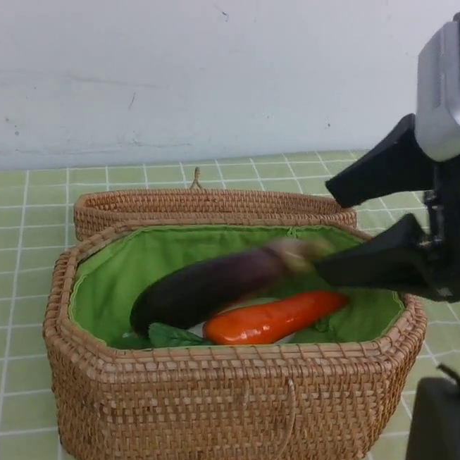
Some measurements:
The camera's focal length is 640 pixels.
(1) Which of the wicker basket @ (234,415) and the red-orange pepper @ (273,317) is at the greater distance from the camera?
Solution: The red-orange pepper, I'd say.
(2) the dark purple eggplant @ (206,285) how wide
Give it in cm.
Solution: 4 centimetres or so.
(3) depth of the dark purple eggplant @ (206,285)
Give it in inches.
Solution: 19 inches.
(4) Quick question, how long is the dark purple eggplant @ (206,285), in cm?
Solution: Somewhere around 16 centimetres.
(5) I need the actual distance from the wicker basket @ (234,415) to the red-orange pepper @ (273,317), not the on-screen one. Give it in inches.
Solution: ~5 inches
